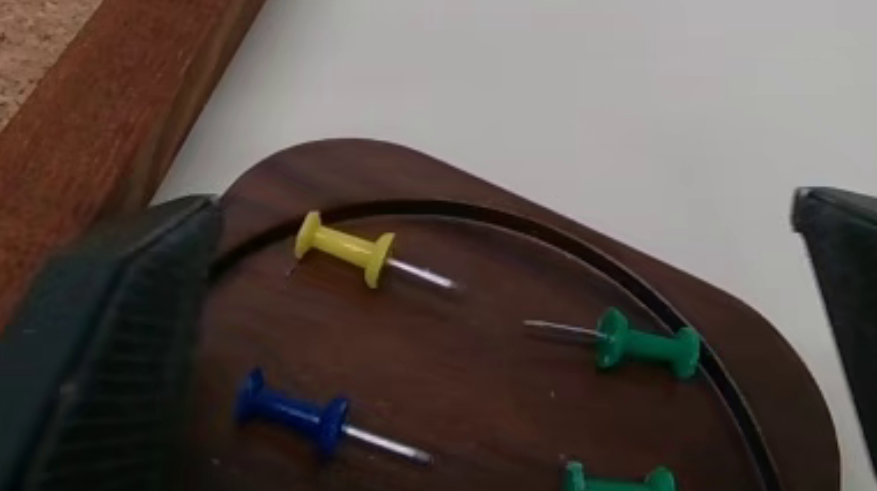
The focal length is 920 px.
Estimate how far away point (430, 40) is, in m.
0.187
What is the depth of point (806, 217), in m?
0.105
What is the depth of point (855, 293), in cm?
9.1
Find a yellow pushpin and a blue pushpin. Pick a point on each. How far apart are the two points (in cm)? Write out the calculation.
Yellow pushpin: at (365, 254), depth ≈ 14.1 cm
Blue pushpin: at (324, 427), depth ≈ 12.3 cm
Difference in the image plane ≈ 2.2 cm
Depth difference = 14.1 - 12.3 = 1.8 cm
Total distance = √(difference in the image plane² + depth difference²) = √(2.2² + 1.8²) = 2.8 cm
